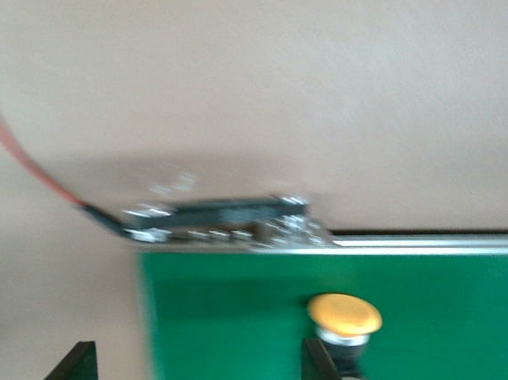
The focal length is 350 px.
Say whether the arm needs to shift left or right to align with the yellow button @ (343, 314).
Should be right.

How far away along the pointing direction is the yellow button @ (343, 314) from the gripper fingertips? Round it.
Around 6 centimetres forward.

